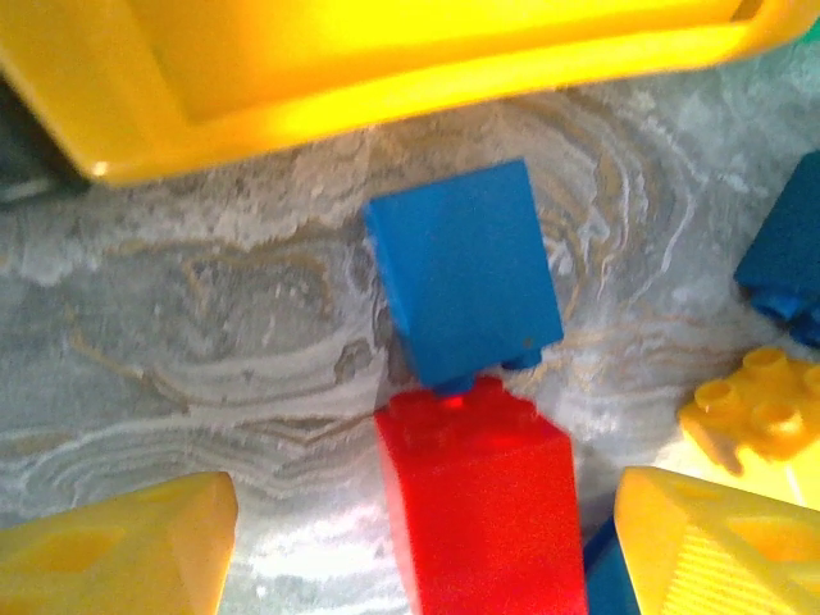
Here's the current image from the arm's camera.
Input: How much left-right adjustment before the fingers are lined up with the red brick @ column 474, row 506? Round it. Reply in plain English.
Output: It's 1 centimetre to the right.
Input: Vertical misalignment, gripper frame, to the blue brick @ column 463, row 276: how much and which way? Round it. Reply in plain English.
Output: 4 centimetres up in the tool frame.
